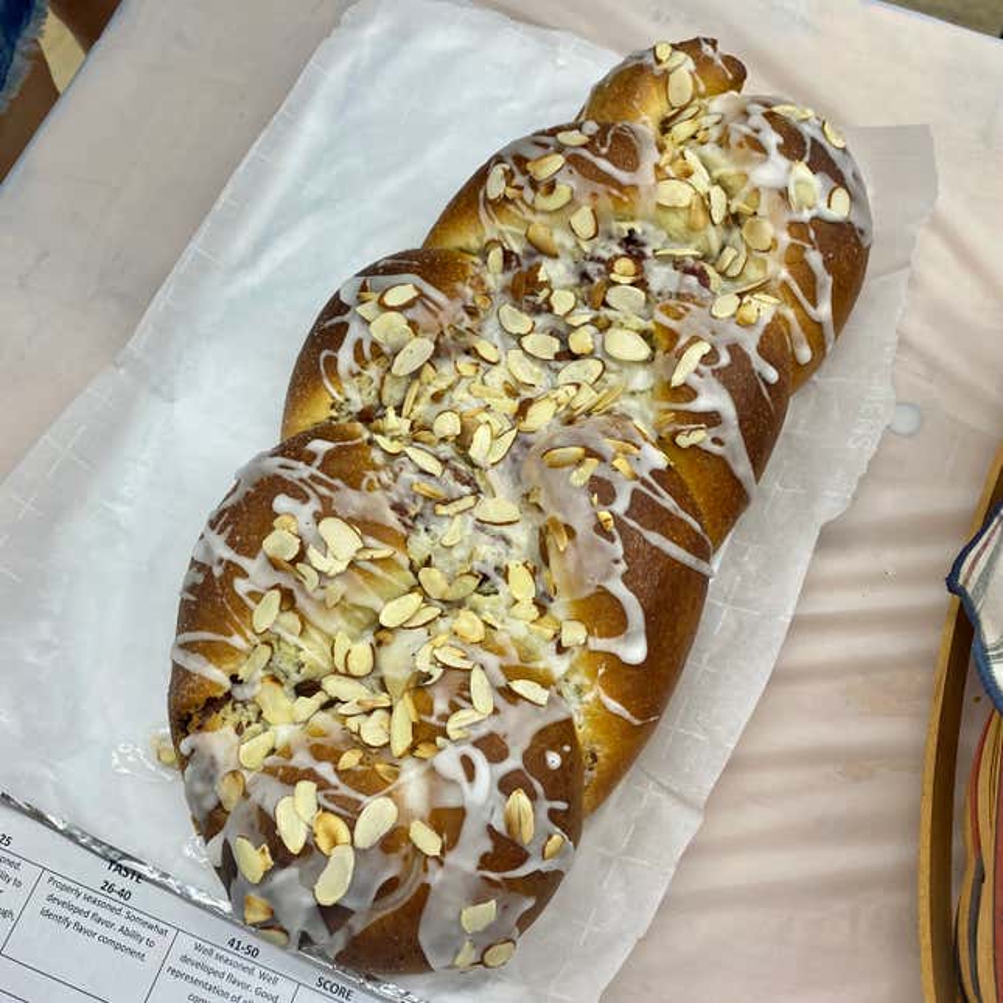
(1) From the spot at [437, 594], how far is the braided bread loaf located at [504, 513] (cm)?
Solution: Close to 3.9 cm.
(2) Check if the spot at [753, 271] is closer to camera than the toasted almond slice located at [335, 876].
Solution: No.
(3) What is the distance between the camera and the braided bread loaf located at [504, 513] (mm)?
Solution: About 615 mm.
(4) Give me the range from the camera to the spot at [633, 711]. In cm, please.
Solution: About 61.7 cm from the camera.
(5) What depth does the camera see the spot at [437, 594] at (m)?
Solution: Depth: 0.601 m.
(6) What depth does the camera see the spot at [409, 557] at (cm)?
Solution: It's roughly 60.9 cm from the lens.
